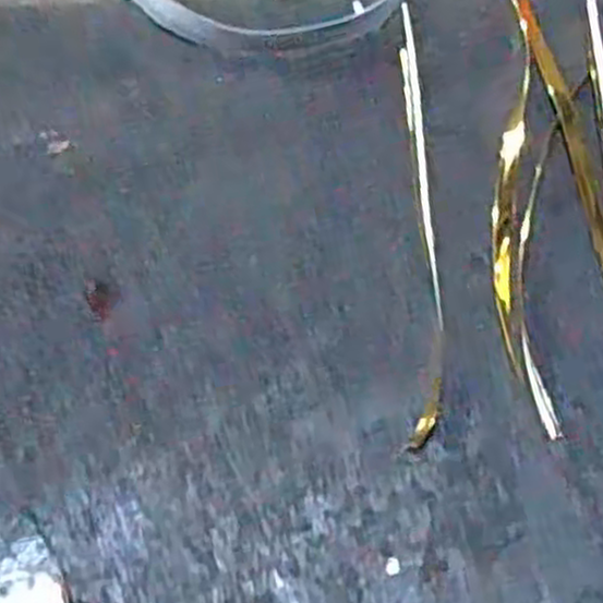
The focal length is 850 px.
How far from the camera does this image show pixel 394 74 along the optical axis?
0.84 meters

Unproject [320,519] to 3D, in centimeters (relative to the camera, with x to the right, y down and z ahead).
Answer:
(1.4, 16.2, 64.2)

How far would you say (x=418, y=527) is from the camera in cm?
64.0

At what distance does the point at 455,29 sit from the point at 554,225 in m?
0.25

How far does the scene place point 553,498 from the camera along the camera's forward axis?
0.65 metres

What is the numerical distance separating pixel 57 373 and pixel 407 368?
0.29 metres

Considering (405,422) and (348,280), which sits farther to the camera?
(348,280)

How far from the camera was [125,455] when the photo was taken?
667mm

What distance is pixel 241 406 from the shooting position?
2.236 feet

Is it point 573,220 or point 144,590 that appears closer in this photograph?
point 144,590

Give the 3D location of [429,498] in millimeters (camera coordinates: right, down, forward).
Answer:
(95, 147, 647)

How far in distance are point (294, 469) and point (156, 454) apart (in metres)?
0.11

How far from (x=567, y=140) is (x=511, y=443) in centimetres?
29.1

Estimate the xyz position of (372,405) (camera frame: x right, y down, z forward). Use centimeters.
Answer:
(5.6, 8.2, 67.9)

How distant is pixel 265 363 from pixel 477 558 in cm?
21.9

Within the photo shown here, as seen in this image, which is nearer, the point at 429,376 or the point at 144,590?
the point at 144,590

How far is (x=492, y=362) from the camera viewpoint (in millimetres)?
686

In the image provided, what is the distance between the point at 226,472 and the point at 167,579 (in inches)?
3.42

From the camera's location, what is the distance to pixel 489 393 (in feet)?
2.22

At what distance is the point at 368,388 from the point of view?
2.250ft

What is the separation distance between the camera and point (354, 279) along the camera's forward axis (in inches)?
29.35
